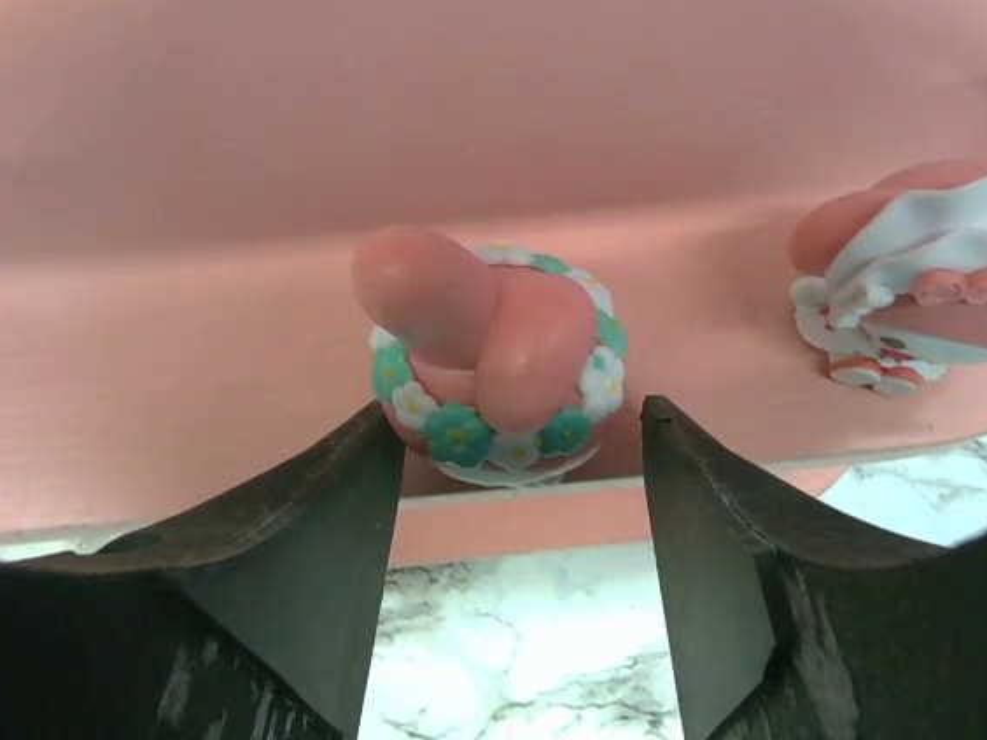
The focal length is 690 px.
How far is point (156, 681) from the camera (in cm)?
5.8
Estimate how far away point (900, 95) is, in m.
0.194
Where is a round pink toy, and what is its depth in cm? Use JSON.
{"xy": [958, 263], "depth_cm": 11.3}
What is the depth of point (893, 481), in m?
0.345
